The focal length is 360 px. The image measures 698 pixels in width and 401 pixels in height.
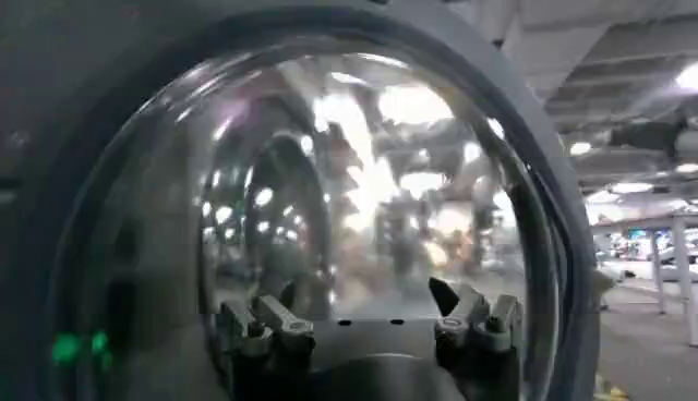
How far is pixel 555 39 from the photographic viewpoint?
4598 millimetres

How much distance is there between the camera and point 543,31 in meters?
4.450

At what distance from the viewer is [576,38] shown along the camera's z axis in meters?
4.572
